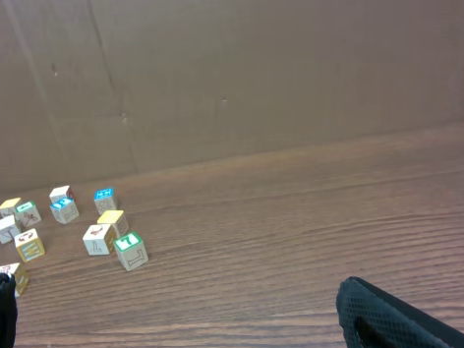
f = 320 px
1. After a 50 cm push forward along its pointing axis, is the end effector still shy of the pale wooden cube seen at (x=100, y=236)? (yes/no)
no
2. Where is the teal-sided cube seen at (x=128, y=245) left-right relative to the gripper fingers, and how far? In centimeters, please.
left 7.1
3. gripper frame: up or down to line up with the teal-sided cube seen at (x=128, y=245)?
down
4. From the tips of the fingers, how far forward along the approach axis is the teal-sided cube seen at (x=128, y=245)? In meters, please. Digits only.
0.242
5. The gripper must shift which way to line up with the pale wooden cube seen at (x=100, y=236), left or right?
left
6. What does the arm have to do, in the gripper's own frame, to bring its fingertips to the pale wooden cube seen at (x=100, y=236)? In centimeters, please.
left 11.3, then down 17.3, then forward 27.2
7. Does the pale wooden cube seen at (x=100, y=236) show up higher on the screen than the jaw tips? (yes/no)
yes
